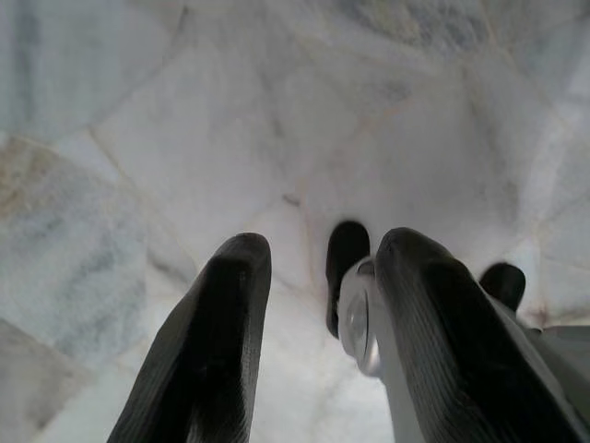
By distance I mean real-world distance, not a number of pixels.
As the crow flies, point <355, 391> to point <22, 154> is 730mm.
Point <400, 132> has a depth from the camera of 639mm.
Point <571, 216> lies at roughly 628mm from the camera.
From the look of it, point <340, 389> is 659mm from the camera.
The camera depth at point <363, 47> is 644mm.
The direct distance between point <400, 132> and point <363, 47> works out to 159mm.
